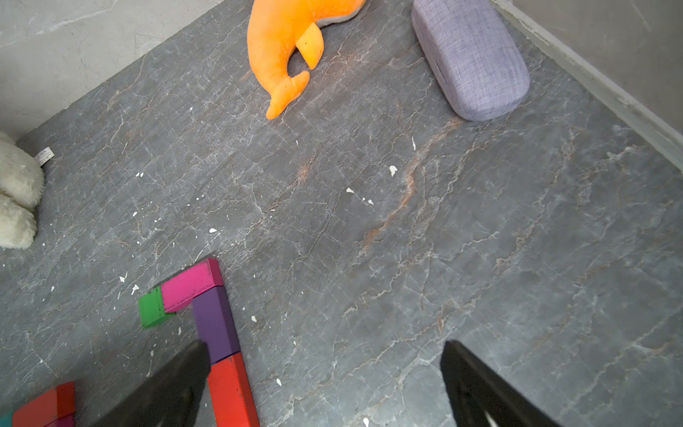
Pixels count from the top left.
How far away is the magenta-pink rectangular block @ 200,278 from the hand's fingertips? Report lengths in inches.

approximately 7.7in

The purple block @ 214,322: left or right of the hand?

left

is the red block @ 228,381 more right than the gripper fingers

nope

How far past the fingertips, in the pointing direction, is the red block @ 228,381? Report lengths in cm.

approximately 6.3cm

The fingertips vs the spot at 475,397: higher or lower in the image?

higher

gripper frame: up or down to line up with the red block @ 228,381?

down

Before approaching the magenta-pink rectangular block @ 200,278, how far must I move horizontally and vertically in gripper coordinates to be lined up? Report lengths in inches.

5.2in to the left, 2.9in down

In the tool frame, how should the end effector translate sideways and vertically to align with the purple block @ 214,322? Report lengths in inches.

4.3in to the left, 3.9in down

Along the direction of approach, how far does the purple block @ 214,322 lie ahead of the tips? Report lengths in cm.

approximately 9.6cm

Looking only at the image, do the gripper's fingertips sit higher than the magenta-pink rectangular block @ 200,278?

nope

